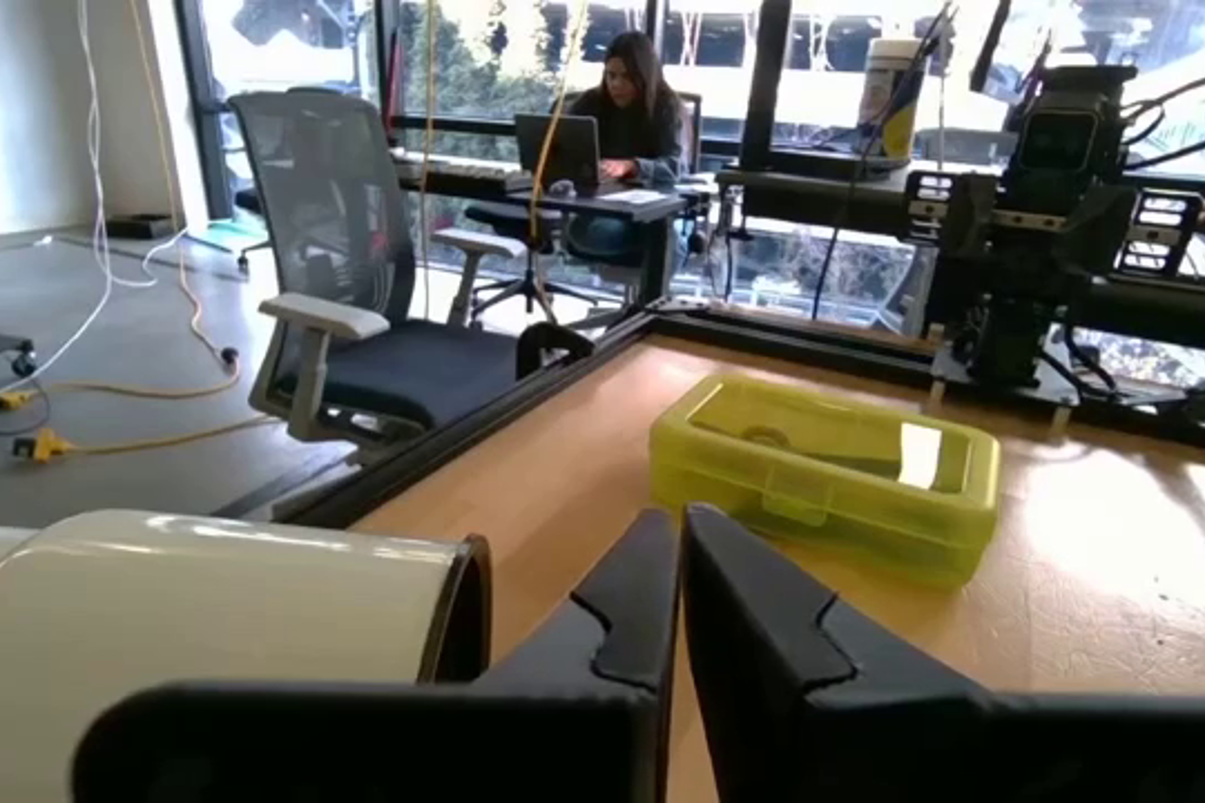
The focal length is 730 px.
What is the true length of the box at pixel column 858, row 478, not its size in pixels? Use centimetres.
approximately 20.6 centimetres
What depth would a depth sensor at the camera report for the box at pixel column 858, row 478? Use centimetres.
approximately 42.3 centimetres
